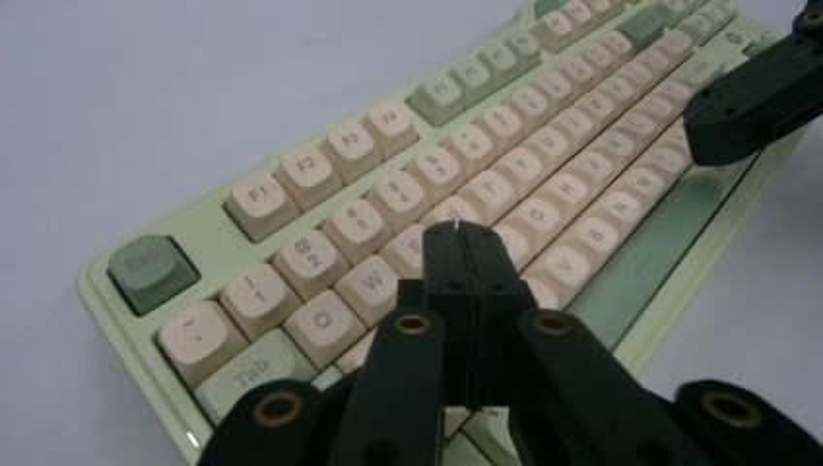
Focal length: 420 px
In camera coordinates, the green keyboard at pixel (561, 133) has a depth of 7.0 inches.
